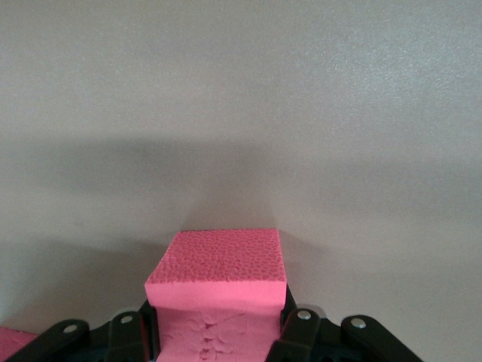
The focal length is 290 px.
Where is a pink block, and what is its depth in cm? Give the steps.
Position in the image: (216, 286)
Endpoints: (147, 295), (285, 295)
Span in pixels = 285 - 147 = 138 px
True span ≈ 5.4 cm
Depth = focal length * true span / span in pixels = 290 * 5.4 / 138 = 11.3 cm
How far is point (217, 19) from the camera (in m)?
0.15
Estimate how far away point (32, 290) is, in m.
0.20
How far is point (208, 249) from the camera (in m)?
0.14
